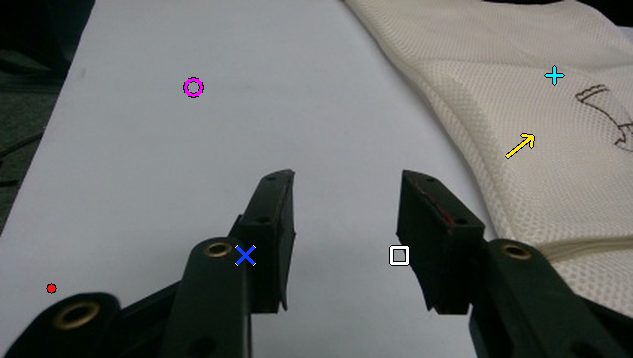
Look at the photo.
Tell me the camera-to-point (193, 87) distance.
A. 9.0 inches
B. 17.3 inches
A
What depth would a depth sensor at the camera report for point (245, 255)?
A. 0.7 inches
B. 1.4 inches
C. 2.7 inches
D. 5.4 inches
C
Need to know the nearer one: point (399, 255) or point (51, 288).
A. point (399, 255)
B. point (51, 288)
B
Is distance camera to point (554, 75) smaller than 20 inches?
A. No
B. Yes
B
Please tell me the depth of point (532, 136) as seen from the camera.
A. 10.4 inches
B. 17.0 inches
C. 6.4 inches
A
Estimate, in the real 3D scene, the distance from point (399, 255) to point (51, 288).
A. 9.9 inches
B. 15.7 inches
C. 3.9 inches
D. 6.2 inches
D
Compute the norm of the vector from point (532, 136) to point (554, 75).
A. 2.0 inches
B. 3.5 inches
B
